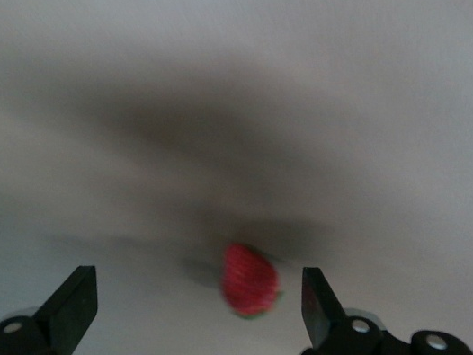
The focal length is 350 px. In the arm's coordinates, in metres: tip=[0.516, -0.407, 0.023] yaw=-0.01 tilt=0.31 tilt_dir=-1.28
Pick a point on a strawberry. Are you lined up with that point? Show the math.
Strawberry: pixel (248, 281)
Where the gripper would land: (198, 240)
Gap right in the image ~ 0.025 m
Gap up in the image ~ -0.017 m
Image right, in the arm's axes = (cos(yaw), sin(yaw)) = (cos(-0.01), sin(-0.01)) = (1.000, -0.010)
Image up, in the arm's axes = (-sin(yaw), cos(yaw)) = (0.010, 1.000)
Move = gap right * image right + gap up * image up = 0.025 * (1.000, -0.010) + (-0.017) * (0.010, 1.000) = (0.025, -0.017) m
New position = tip + move = (0.516, -0.407) + (0.025, -0.017) = (0.541, -0.424) m
Length of the move = sqrt(0.025**2 + (-0.017)**2) = 0.030 m
Lined up (within 0.02 m)? 0.030 >= 0.02, so no
